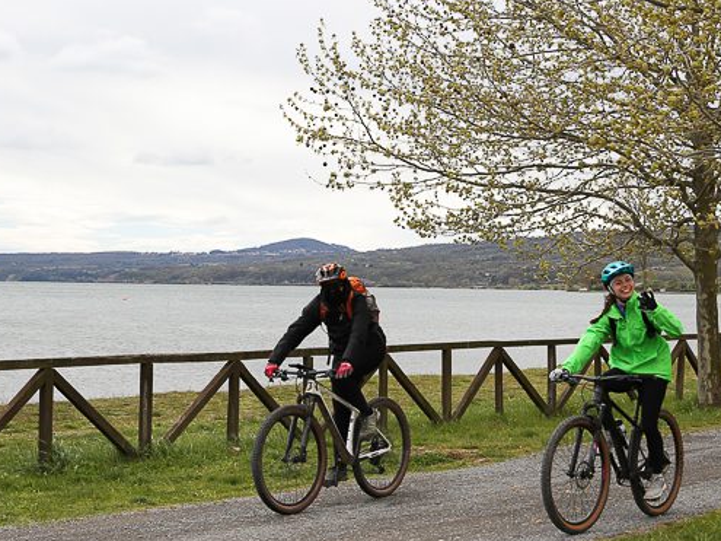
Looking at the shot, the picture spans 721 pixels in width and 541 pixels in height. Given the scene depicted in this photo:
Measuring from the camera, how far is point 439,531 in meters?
9.21

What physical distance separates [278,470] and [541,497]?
252 cm

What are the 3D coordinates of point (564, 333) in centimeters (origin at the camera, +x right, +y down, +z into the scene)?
(1380, 426, 7393)

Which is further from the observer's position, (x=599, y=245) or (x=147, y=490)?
(x=599, y=245)

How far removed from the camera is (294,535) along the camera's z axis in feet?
30.4

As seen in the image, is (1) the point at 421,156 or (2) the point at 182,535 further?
(1) the point at 421,156

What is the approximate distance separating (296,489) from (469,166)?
336 inches

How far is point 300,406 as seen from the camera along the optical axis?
10472 millimetres

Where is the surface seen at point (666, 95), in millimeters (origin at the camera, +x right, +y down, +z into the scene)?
(2781, -1602, 9782)

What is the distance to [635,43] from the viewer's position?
37.1ft

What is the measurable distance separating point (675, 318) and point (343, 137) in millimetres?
9689

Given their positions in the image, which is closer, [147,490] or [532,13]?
[147,490]

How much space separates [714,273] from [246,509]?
10.7m

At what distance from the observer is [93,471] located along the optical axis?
1336cm

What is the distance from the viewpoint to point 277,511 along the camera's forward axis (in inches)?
398

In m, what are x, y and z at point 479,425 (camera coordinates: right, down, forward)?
(1.83, 2.35, 16.81)

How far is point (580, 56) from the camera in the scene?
15.4m

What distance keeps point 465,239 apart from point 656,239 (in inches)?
129

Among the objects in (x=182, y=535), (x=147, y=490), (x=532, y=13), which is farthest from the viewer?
(x=532, y=13)

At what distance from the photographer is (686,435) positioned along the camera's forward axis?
15.7 m

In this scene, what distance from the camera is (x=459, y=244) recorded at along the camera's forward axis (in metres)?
19.3

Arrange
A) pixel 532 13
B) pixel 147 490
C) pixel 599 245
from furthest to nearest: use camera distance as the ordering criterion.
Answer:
pixel 599 245 → pixel 532 13 → pixel 147 490

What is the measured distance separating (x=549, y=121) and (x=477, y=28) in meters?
1.87
